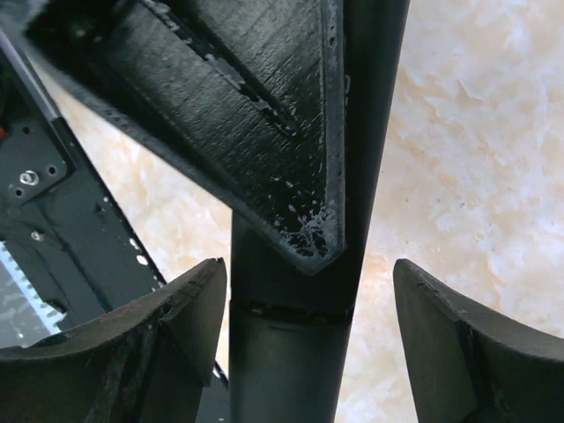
**Question:** How far back from the lens is the spot at (280, 84) (cm)? Leave out the unit.
**Answer:** 8.0

**Question:** Has the spot at (373, 233) got more than 70 centimeters of space between it and the camera?
**Answer:** Nope.

**Question:** Please determine how far apart the spot at (352, 283) and the spot at (373, 233) are. In cm, please. Leave out the unit.
**Answer:** 21.4

**Question:** Which is the more distant of the spot at (352, 283) and the spot at (433, 187)?
**Answer:** spot at (433, 187)

**Question:** which of the spot at (196, 346) and the spot at (166, 257) does the camera see from farther away
**Answer:** spot at (166, 257)

**Question:** Tell me the distance between the camera and the spot at (149, 330). In cm, please. Leave out the unit.
**Answer:** 8.4

**Question:** Tell me how far it is between the spot at (196, 346) and the spot at (433, 187). In cm, please. Leave out the unit.
**Answer:** 24.8

